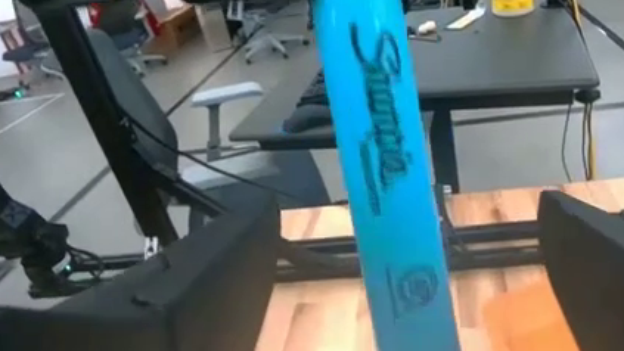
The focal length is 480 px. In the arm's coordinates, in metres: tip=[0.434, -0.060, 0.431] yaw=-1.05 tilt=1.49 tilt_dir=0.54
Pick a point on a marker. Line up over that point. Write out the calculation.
Marker: pixel (372, 142)
Where the gripper would land: (414, 210)
Offset right in the image ~ -0.006 m
Offset up in the image ~ -0.014 m (as if seen from straight overhead; perspective puts the point's pixel above the landing spot)
Image right, in the arm's axes = (cos(yaw), sin(yaw)) = (cos(-1.05), sin(-1.05)) = (0.498, -0.867)
Image up, in the arm's axes = (-sin(yaw), cos(yaw)) = (0.867, 0.498)
Move = offset right * image right + offset up * image up = -0.006 * (0.498, -0.867) + (-0.014) * (0.867, 0.498) = (-0.015, -0.002) m
Target = tip + move = (0.434, -0.060) + (-0.015, -0.002) = (0.419, -0.062) m
Length of the move = sqrt((-0.015)**2 + (-0.002)**2) = 0.015 m
Lined up to begin with (within 0.02 m)? 0.015 < 0.02, so yes
